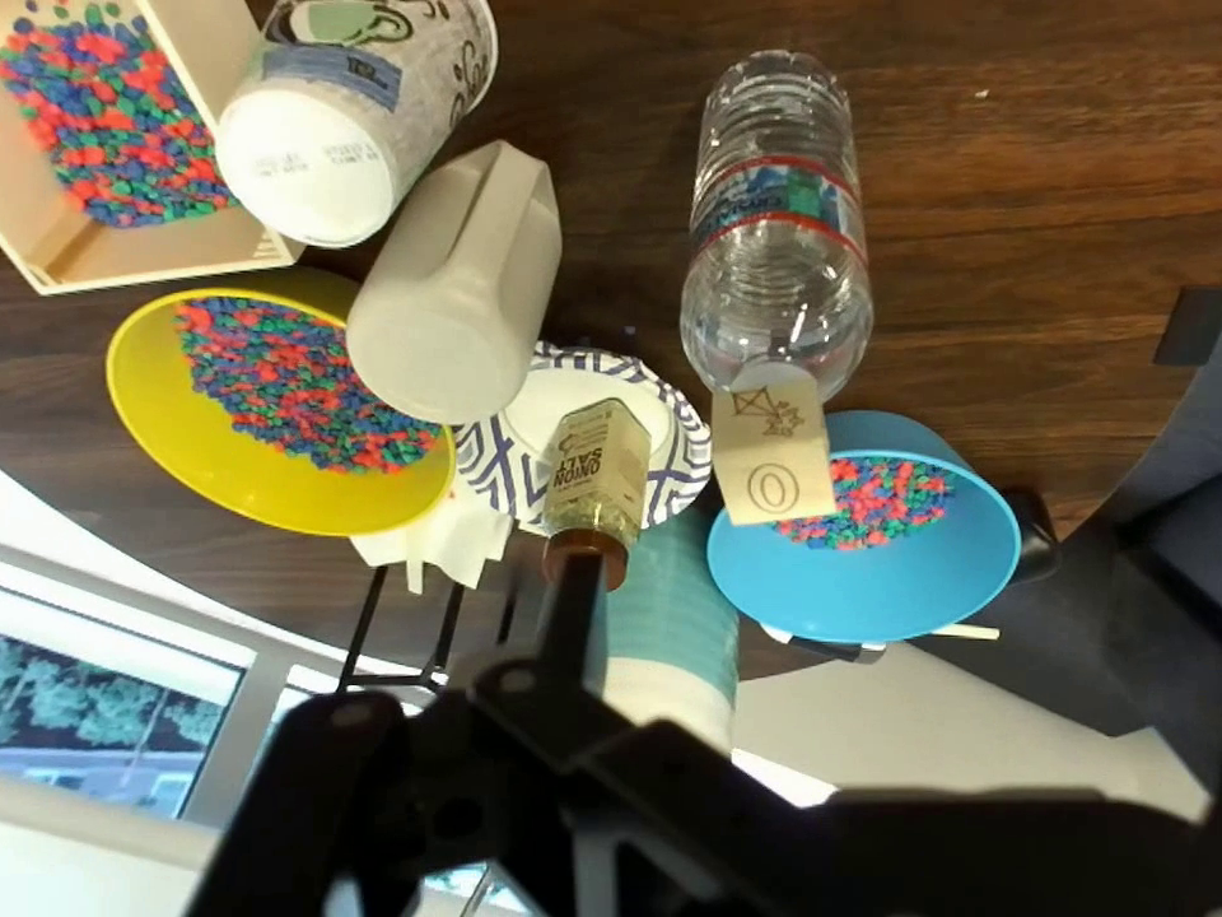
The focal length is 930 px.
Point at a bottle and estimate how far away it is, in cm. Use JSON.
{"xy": [778, 291], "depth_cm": 28.7}
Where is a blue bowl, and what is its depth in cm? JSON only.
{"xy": [880, 594], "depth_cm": 60.0}
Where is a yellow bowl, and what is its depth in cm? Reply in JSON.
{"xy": [269, 485], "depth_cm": 54.9}
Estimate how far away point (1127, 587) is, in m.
0.15
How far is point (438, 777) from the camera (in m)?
0.11
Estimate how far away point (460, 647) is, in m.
0.76
